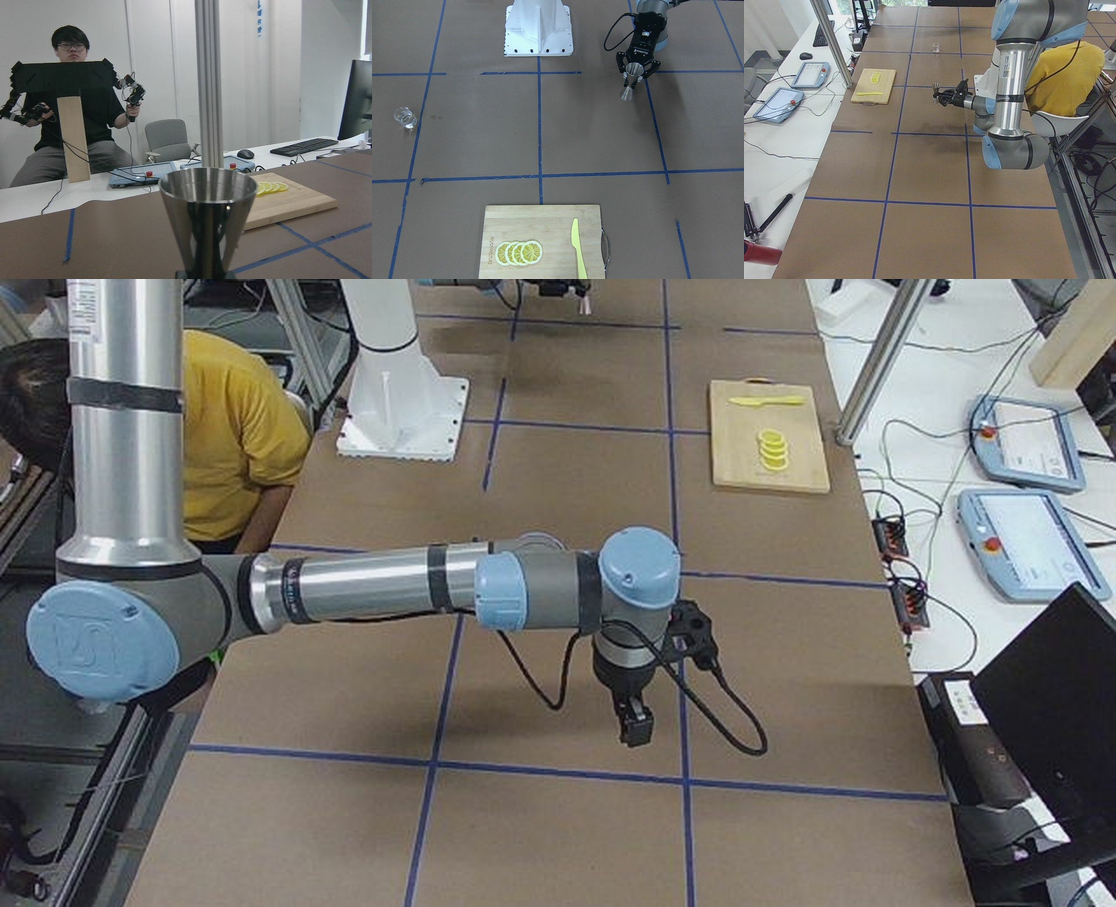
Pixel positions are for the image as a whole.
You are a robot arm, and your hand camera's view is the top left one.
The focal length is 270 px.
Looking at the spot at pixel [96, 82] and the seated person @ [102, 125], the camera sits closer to the spot at pixel [96, 82].
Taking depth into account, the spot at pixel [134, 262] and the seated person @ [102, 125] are 135 centimeters apart.
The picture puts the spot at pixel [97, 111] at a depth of 165 centimeters.
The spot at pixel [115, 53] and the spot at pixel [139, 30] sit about 32 centimeters from each other.
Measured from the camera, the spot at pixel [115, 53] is 248 centimeters away.
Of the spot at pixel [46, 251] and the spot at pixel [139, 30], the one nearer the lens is the spot at pixel [46, 251].
